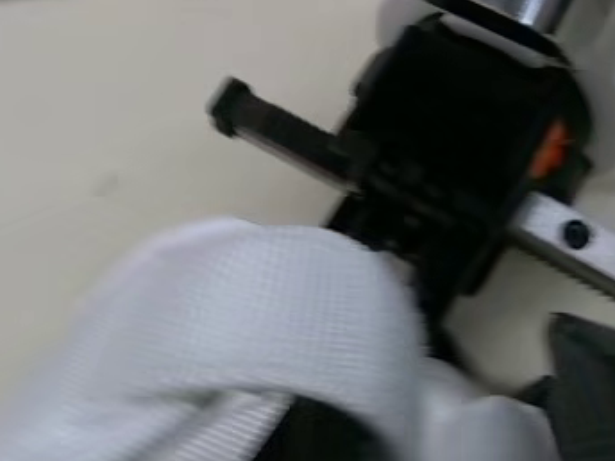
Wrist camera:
How far away from the viewer does the surface at (303,442) sit?

About 6.9 cm.

The surface at (415,201) — depth?

13.3 cm, roughly.

In three-dimensional space, how far apart are the surface at (415,201) and the surface at (365,192)?

Around 1.2 cm, point to point.

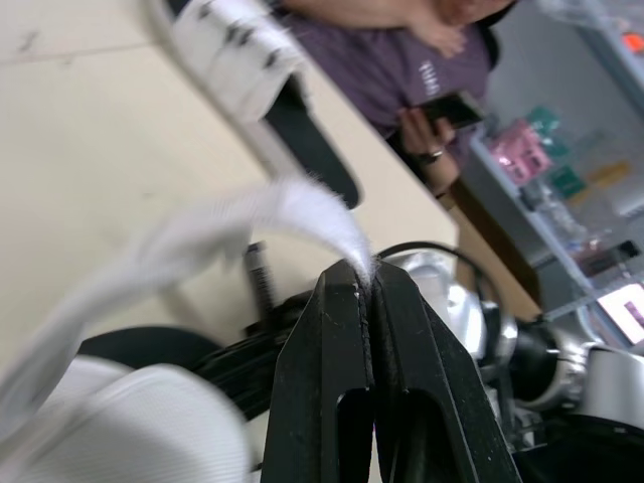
How far away from the viewer does the surface at (186,73) sit?

About 34.7 cm.

The surface at (115,386) — depth?

13.2 cm, roughly.

In three-dimensional space, how far apart are the surface at (422,116) and the surface at (467,355)?

Around 76.4 cm, point to point.

